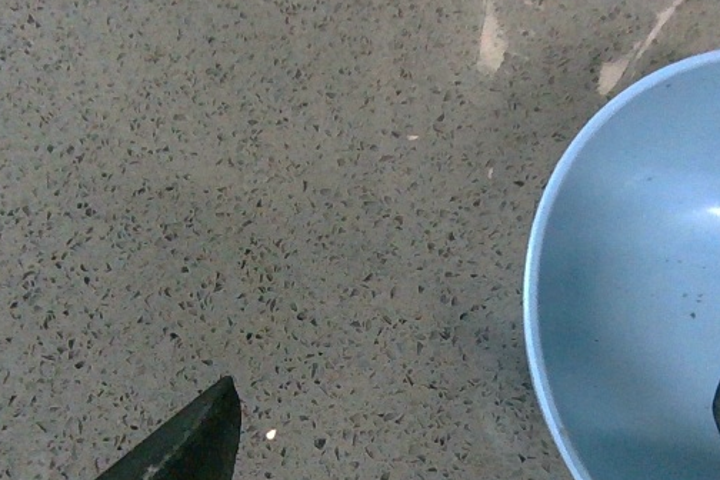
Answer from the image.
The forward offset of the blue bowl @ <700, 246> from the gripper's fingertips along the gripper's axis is 8.3cm.
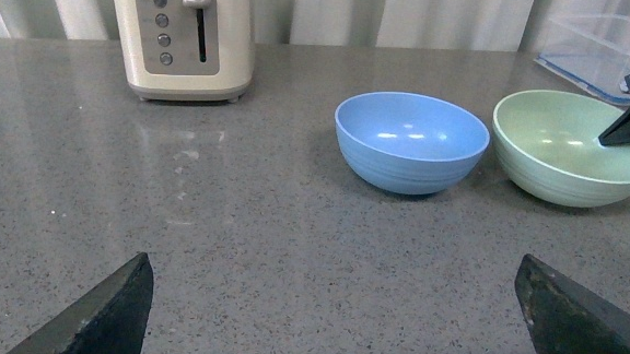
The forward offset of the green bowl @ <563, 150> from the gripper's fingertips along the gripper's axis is 31.6cm.
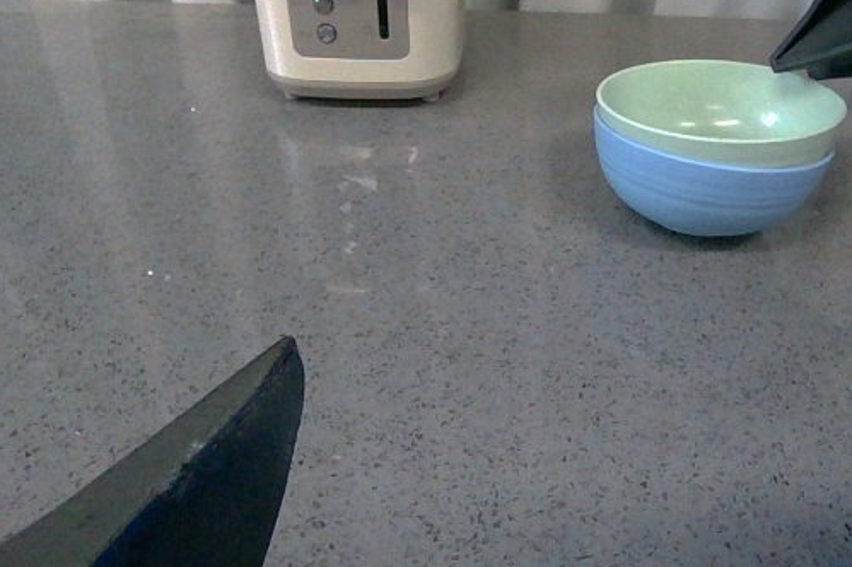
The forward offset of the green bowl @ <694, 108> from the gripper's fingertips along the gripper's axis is 34.0cm.
